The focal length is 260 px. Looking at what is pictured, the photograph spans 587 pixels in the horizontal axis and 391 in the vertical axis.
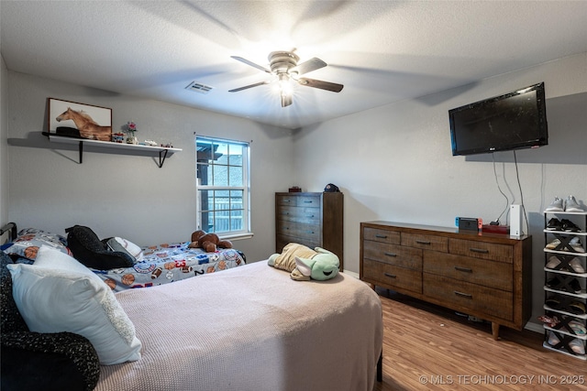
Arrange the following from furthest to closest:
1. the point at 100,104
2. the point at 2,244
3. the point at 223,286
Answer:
1. the point at 100,104
2. the point at 2,244
3. the point at 223,286

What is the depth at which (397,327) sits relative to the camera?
255 cm

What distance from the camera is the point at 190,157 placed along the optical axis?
371cm

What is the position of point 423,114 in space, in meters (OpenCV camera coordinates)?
(1.59, -1.00, 3.24)

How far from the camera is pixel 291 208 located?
4352 mm

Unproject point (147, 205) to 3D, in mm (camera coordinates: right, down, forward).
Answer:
(-1864, 129, 3361)

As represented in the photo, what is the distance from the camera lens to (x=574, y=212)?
2066 millimetres

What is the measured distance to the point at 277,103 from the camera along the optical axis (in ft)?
11.4

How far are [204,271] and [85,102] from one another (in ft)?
7.55

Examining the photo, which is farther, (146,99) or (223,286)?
(146,99)

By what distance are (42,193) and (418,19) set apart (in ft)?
12.3

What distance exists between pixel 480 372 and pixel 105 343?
2359 millimetres

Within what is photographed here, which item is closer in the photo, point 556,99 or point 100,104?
point 556,99

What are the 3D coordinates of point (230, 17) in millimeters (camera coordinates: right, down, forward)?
(-419, -1185, 1757)

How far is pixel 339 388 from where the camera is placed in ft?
4.62

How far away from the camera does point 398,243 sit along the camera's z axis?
9.81 ft

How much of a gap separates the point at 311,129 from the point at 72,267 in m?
3.88

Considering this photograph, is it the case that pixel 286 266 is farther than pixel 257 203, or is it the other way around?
pixel 257 203

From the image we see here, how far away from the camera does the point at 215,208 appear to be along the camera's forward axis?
407 centimetres

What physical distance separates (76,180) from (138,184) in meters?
0.60

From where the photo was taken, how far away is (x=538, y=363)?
2004 mm

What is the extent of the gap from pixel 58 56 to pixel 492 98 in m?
3.85

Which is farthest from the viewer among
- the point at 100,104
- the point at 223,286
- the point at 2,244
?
the point at 100,104
